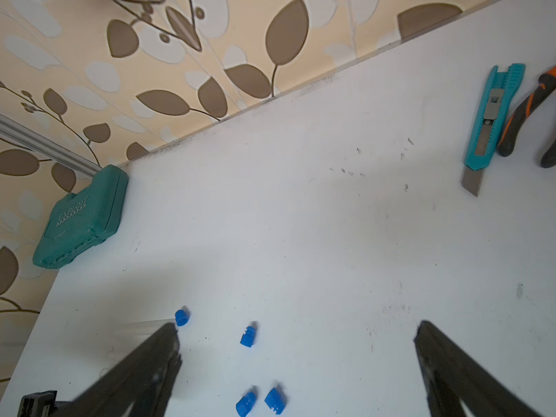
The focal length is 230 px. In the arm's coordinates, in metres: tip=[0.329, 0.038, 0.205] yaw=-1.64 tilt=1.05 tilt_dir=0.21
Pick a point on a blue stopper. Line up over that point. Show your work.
Blue stopper: pixel (250, 401)
Going straight down, the gripper lands at: (373, 345)
Offset right in the image ≈ -0.145 m
Offset up in the image ≈ -0.054 m
Image right, in the arm's axes = (cos(yaw), sin(yaw)) = (cos(-1.64), sin(-1.64)) = (-0.069, -0.998)
Image up, in the arm's axes = (-sin(yaw), cos(yaw)) = (0.998, -0.069)
Move = offset right × image right + offset up × image up = -0.145 × (-0.069, -0.998) + (-0.054) × (0.998, -0.069) = (-0.044, 0.148) m
Target = tip + move = (0.329, 0.038) + (-0.044, 0.148) = (0.285, 0.186) m
Distance to move = √((-0.044)² + 0.148²) = 0.154 m
Lined up before moving (within 0.02 m)? 0.154 ≥ 0.02, so no
